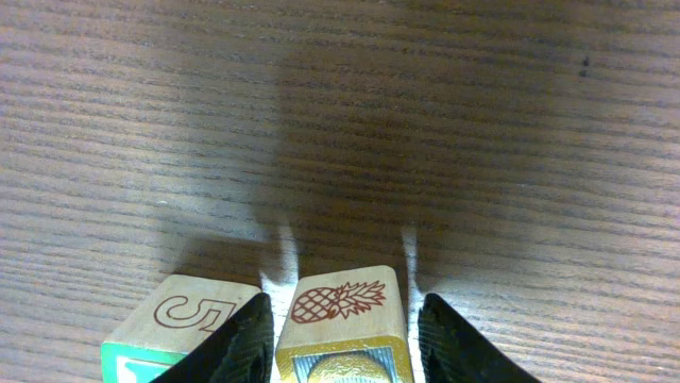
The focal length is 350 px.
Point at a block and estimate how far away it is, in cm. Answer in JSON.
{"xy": [343, 338], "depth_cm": 7.5}
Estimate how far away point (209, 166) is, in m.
0.095
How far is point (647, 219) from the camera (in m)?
0.091
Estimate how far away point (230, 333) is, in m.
0.070
